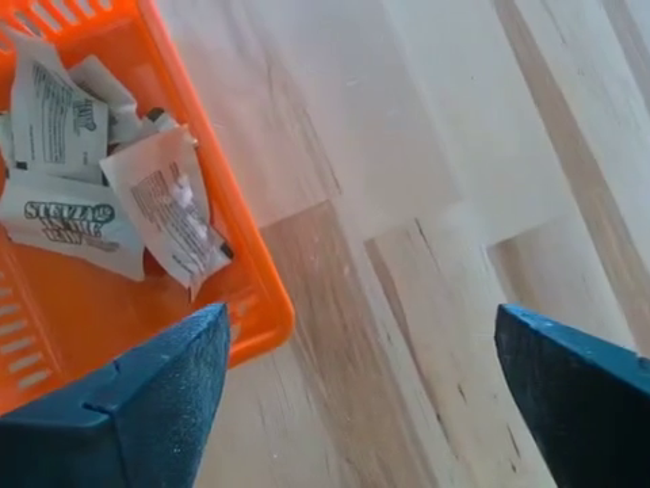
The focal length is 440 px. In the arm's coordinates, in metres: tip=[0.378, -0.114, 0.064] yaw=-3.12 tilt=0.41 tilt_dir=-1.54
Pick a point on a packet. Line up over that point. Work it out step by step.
Packet: at (62, 216)
Where the gripper would land: (352, 300)
Error right in the image ≈ -0.109 m
Error up in the image ≈ 0.032 m
Image right, in the arm's axes = (cos(yaw), sin(yaw)) = (cos(-3.12), sin(-3.12)) = (-1.000, -0.022)
Image up, in the arm's axes = (-sin(yaw), cos(yaw)) = (0.022, -1.000)
Move = error right × image right + error up × image up = -0.109 × (-1.000, -0.022) + 0.032 × (0.022, -1.000) = (0.110, -0.030) m
Goal = tip + move = (0.378, -0.114) + (0.110, -0.030) = (0.488, -0.144) m
Length of the move = √(0.110² + (-0.030)²) = 0.114 m
Lined up before the move (within 0.02 m)? 0.114 ≥ 0.02, so no
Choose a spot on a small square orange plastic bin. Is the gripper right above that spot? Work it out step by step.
Small square orange plastic bin: at (14, 317)
Where the gripper would land: (352, 300)
Error right in the image ≈ -0.127 m
Error up in the image ≈ -0.005 m
Image right, in the arm's axes = (cos(yaw), sin(yaw)) = (cos(-3.12), sin(-3.12)) = (-1.000, -0.022)
Image up, in the arm's axes = (-sin(yaw), cos(yaw)) = (0.022, -1.000)
Move = error right × image right + error up × image up = -0.127 × (-1.000, -0.022) + (-0.005) × (0.022, -1.000) = (0.127, 0.008) m
Goal = tip + move = (0.378, -0.114) + (0.127, 0.008) = (0.505, -0.106) m
Length of the move = √(0.127² + 0.008²) = 0.127 m
Lined up (within 0.02 m)? 0.127 ≥ 0.02, so no
